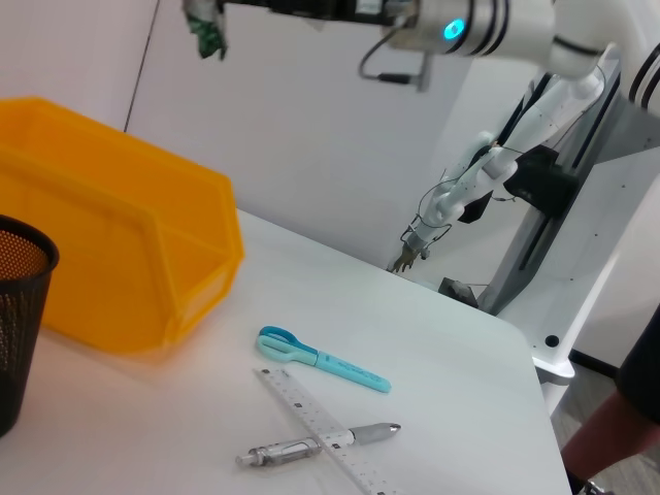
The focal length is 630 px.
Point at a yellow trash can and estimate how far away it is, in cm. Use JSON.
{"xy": [134, 259], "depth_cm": 41.5}
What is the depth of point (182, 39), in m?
0.826
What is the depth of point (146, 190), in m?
0.537
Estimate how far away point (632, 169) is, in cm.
197.4
